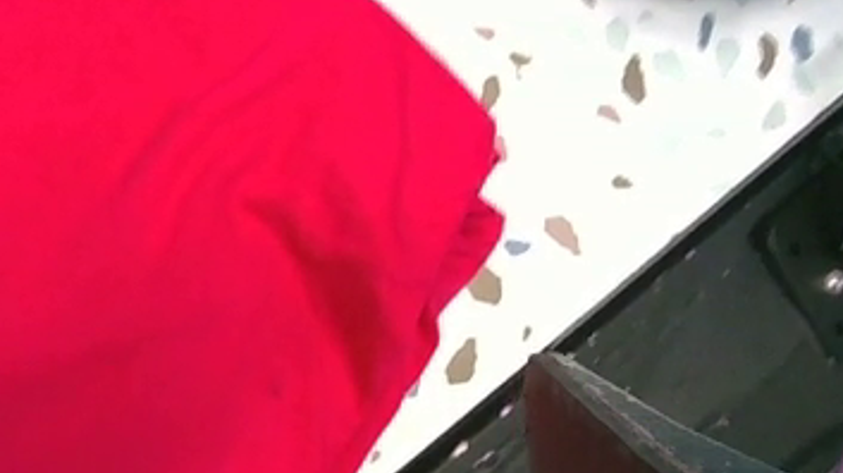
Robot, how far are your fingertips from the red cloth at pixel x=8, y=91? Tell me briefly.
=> Measured from the fingertips, the red cloth at pixel x=8, y=91 is 174 millimetres away.
